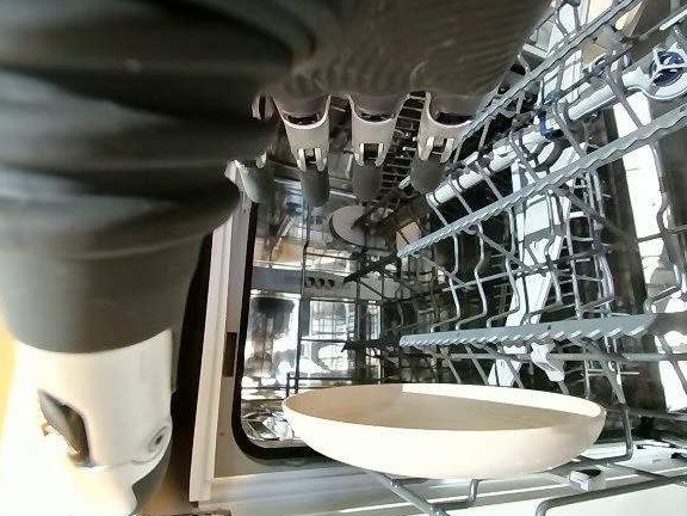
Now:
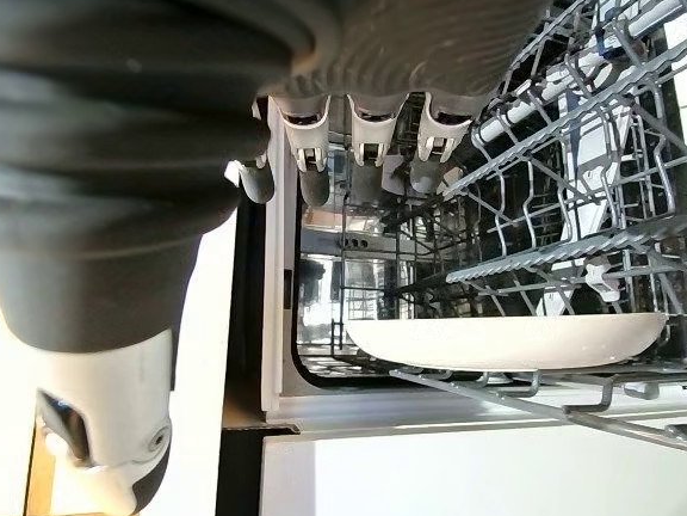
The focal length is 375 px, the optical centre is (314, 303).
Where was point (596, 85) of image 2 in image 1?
[540, 161]
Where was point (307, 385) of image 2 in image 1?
[245, 460]
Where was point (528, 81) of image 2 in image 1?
[476, 153]
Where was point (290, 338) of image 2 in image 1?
[231, 409]
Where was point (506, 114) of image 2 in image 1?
[457, 179]
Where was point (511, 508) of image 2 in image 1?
out of view
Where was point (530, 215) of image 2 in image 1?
[480, 280]
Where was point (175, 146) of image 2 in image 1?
on the gripper
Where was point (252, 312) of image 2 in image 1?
[188, 383]
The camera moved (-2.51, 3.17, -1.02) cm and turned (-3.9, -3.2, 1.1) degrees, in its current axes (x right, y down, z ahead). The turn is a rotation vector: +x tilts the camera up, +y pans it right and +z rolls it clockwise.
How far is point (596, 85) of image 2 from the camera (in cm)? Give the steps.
In image 1: (540, 161)
Lens distortion: small
Corrected for the turn = (540, 161) rotated by (3.9, 3.2, -1.1) degrees = (574, 120)
Shift in y = 120 - 85 = 35 px
Pixels from centre = 120 - 303 = -183 px
Depth = (focal length * move down - pixels from centre * move ahead) / shift = (375 * 3.17 - (-183) * (-1.02)) / 35 = (1188.75 - 186.66) / 35 = 1002.09 / 35 = 28.6 cm
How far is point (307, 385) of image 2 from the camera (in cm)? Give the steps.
In image 1: (245, 460)
Lens distortion: small
Corrected for the turn = (245, 460) rotated by (3.9, 3.2, -1.1) degrees = (271, 431)
Shift in y = 431 - 385 = 46 px
Pixels from centre = 431 - 303 = 128 px
Depth = (focal length * move down - pixels from centre * move ahead) / shift = (375 * 3.17 - 128 * (-1.02)) / 46 = (1188.75 - (-130.56)) / 46 = 1319.31 / 46 = 28.7 cm
